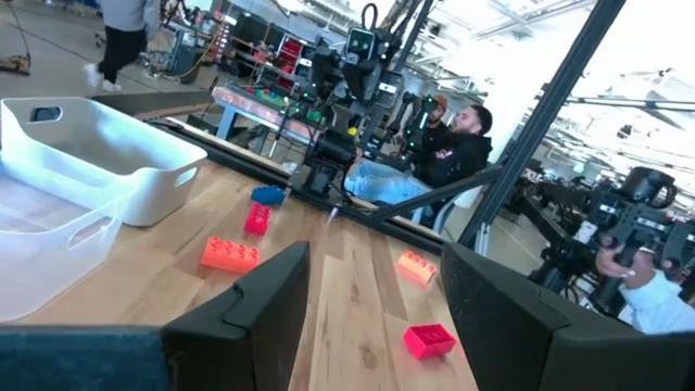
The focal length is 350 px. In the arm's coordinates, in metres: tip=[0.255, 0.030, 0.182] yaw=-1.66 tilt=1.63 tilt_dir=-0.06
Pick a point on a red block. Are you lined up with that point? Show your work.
Red block: at (428, 340)
Where the gripper would land if lowered vertically: below the picture
Error right in the picture ≈ 0.173 m
Error up in the picture ≈ 0.261 m
Picture right, in the arm's axes = (cos(yaw), sin(yaw)) = (cos(-1.66), sin(-1.66)) = (-0.089, -0.996)
Picture up, in the arm's axes = (-sin(yaw), cos(yaw)) = (0.996, -0.089)
Move = error right * picture right + error up * picture up = 0.173 * (-0.089, -0.996) + 0.261 * (0.996, -0.089) = (0.245, -0.196) m
Goal = tip + move = (0.255, 0.030) + (0.245, -0.196) = (0.500, -0.166) m
Distance to move = sqrt(0.245^2 + (-0.196)^2) = 0.314 m
Lined up (within 0.02 m)? 0.314 >= 0.02, so no
